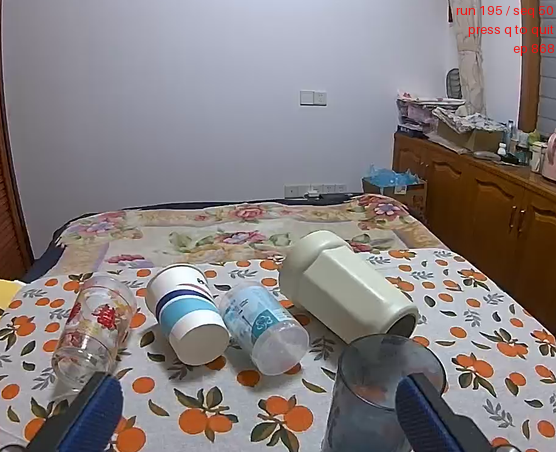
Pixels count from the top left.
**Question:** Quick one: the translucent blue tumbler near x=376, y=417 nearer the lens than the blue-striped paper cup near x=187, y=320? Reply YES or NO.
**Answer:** YES

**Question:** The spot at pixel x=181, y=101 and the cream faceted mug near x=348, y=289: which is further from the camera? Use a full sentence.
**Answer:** In this photo, of the spot at pixel x=181, y=101 and the cream faceted mug near x=348, y=289, the more distant one is the spot at pixel x=181, y=101.

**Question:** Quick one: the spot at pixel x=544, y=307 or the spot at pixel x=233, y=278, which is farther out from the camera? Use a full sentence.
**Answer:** Comparing how far the spot at pixel x=233, y=278 and the spot at pixel x=544, y=307 are from the camera, the farther is the spot at pixel x=544, y=307.

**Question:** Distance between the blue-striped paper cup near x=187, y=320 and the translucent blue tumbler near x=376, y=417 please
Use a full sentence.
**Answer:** The distance of the blue-striped paper cup near x=187, y=320 from the translucent blue tumbler near x=376, y=417 is about 0.19 meters.

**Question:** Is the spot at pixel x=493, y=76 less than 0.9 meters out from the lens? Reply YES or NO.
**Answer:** NO

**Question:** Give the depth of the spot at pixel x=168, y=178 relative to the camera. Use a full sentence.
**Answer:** The spot at pixel x=168, y=178 is at a depth of 2.24 meters.

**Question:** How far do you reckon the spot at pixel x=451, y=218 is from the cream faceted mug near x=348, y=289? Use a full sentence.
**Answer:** The vector from the spot at pixel x=451, y=218 to the cream faceted mug near x=348, y=289 has a length of 1.81 meters.

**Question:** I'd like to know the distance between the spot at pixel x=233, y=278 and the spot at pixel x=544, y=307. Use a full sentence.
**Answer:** The spot at pixel x=544, y=307 lies at a distance from the spot at pixel x=233, y=278 of about 1.47 meters.

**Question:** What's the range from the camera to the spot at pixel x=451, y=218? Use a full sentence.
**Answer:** The range from the camera to the spot at pixel x=451, y=218 is 1.91 meters.

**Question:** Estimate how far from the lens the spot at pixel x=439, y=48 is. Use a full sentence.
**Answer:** The distance between the lens and the spot at pixel x=439, y=48 is 2.29 meters.

